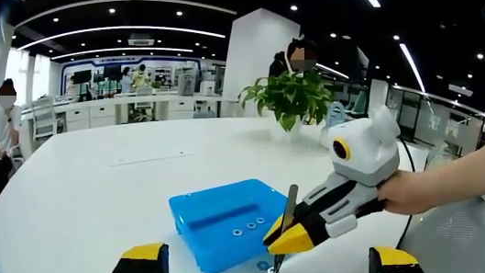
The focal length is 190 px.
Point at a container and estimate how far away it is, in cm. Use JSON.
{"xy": [208, 215], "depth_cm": 29.6}
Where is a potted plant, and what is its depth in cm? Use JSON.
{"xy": [290, 97], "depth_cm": 68.7}
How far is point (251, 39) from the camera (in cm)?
269.5
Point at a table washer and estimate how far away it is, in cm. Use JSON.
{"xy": [273, 267], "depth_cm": 21.3}
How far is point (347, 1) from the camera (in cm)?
202.8
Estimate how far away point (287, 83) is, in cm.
71.9
